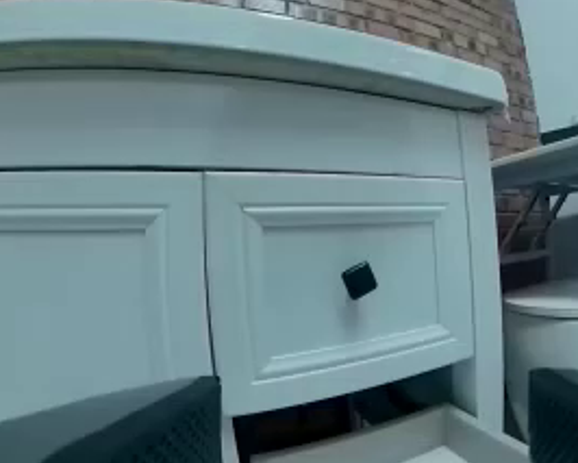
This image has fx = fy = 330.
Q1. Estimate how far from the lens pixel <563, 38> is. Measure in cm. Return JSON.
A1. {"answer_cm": 81.2}

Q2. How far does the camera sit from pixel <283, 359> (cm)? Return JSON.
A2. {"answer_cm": 30.8}

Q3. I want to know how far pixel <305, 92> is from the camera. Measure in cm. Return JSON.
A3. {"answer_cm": 31.4}

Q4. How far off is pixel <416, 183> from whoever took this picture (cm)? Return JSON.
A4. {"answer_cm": 34.1}

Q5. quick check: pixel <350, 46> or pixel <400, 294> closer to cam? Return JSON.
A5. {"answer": "pixel <350, 46>"}

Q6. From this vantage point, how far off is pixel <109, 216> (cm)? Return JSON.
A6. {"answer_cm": 27.8}

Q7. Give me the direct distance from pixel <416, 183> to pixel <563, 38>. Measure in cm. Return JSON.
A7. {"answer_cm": 117.3}

